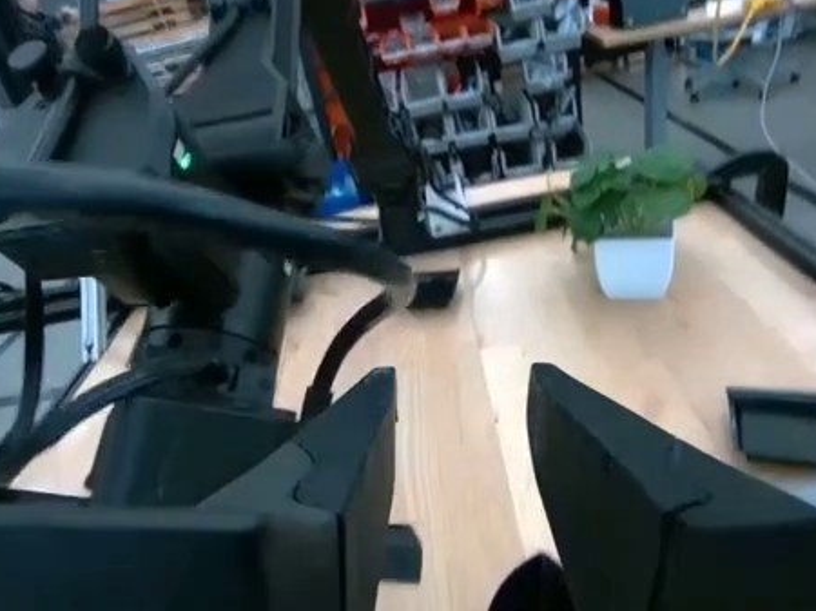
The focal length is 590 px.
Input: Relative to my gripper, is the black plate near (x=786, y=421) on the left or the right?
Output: Right
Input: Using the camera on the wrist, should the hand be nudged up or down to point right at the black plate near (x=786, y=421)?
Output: Down
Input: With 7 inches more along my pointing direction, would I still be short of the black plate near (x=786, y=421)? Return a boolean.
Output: True
